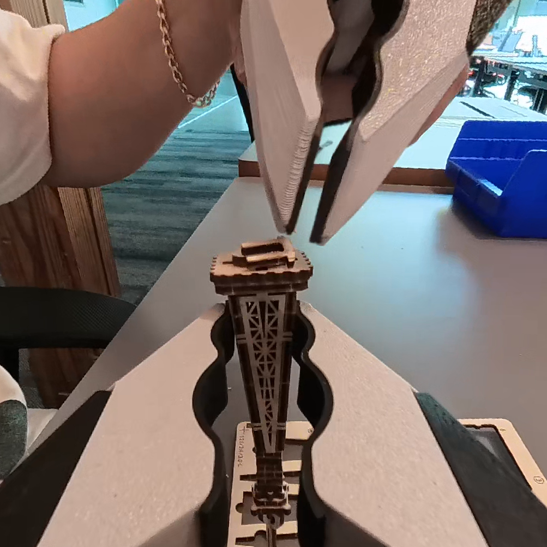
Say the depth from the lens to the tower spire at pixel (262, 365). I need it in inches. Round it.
It's 5 inches away.
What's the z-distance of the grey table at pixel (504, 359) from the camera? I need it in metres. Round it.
0.33 metres or so.
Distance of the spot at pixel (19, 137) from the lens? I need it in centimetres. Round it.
Roughly 30 centimetres from the viewpoint.
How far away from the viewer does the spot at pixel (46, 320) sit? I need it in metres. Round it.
0.42 metres from the camera.
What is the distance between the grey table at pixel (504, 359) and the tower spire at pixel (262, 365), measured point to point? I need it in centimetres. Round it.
My estimate is 27 centimetres.
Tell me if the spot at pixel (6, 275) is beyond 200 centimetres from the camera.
No.
